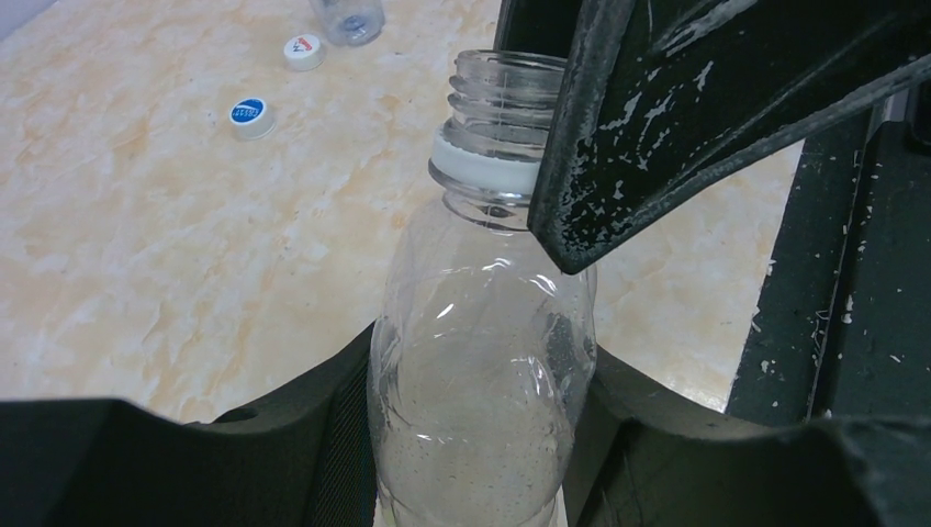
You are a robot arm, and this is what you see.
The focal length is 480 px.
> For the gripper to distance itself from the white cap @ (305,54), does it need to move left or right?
right
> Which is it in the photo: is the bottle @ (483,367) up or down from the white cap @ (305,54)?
down
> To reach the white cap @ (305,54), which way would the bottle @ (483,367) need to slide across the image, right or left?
left
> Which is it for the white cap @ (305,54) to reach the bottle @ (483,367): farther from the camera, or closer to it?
closer
